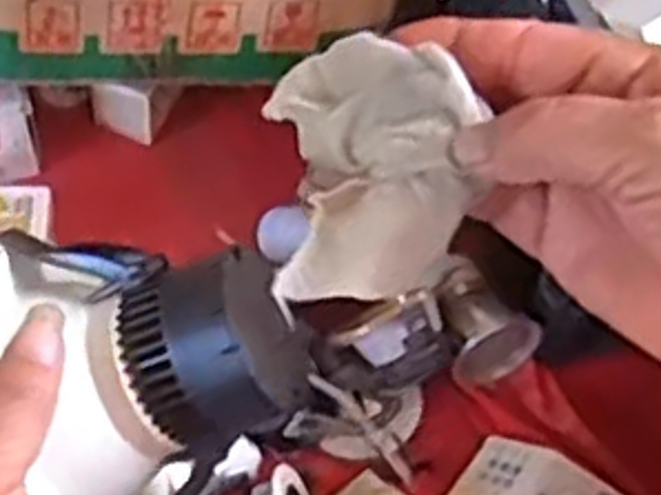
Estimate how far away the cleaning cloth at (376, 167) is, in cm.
35.6
